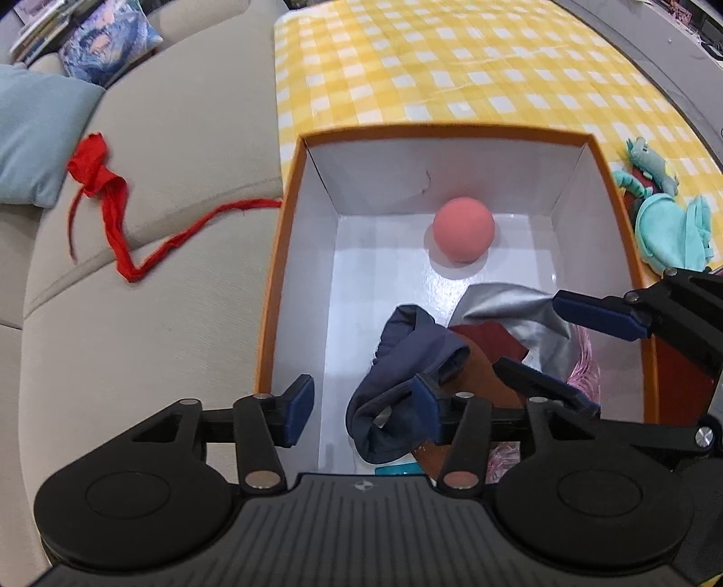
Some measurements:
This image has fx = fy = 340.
1. From this vantage point, how far off is pixel (529, 314)?
about 0.229 meters
2. Say whether pixel (448, 86) is located less than 0.22 meters from the camera that shot this.
nope
3. Pixel (179, 233) vs pixel (301, 150): is the first one farther from the camera?
yep
4. How far does pixel (587, 64) lie from the point of view of this shot?
about 0.352 meters
5. Compute the depth of pixel (518, 38) in camera coordinates.
about 0.387 meters
6. At what distance from the camera does pixel (214, 165) appear?
about 0.378 meters
